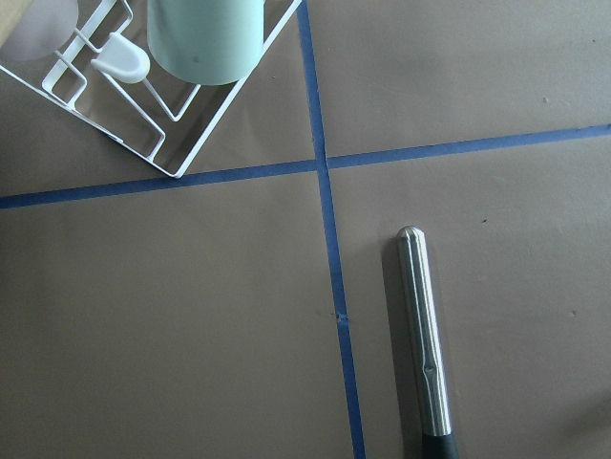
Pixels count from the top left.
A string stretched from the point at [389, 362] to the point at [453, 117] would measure 8.7 in.
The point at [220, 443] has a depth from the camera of 14.7 in.
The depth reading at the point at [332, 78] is 15.1 in.
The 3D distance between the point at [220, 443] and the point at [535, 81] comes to 16.4 in.
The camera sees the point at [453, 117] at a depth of 15.3 in.
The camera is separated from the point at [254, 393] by 14.8 in.
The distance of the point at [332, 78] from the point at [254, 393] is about 10.9 in.
